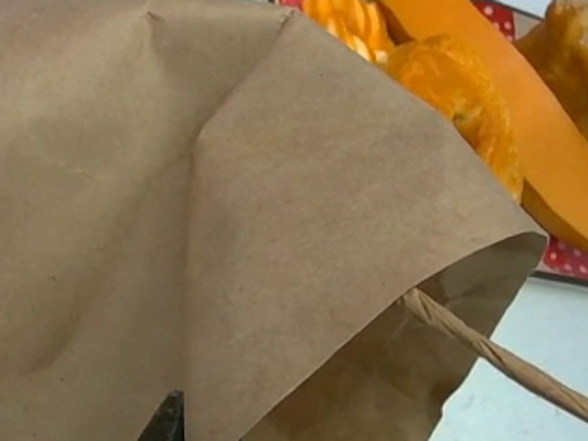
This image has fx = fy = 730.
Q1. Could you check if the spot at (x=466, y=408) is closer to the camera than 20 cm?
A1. No.

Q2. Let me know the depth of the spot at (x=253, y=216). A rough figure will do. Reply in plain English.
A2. Close to 13 cm.

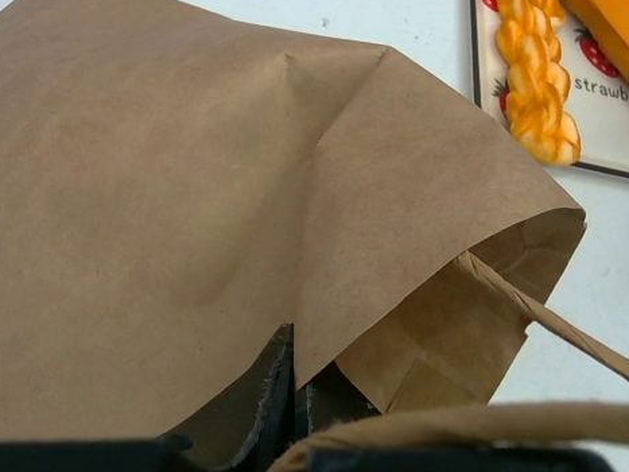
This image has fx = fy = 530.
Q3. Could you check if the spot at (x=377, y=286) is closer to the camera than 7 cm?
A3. No.

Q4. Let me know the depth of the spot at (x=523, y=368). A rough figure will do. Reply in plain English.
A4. Close to 40 cm.

